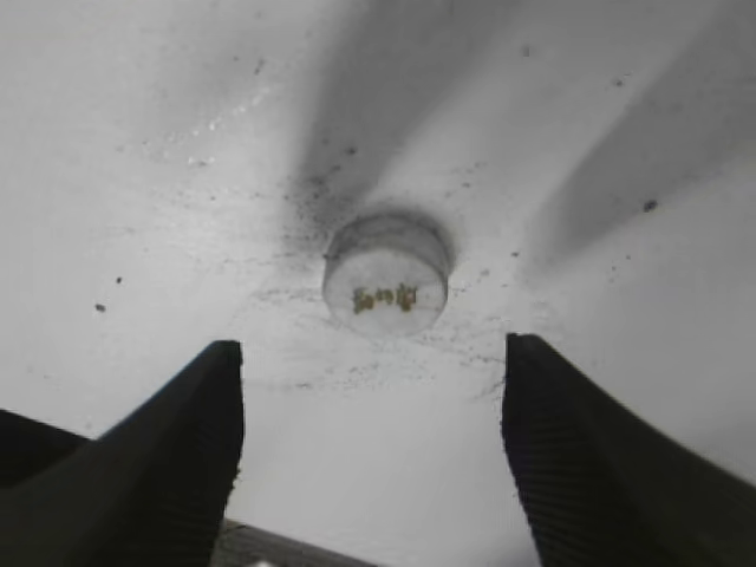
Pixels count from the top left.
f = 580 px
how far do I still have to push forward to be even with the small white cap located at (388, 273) Around 0.6 inches to go.
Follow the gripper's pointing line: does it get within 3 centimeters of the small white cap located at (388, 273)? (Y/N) Y
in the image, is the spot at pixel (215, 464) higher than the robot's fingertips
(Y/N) N.
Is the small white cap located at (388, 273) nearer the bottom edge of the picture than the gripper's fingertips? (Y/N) N.
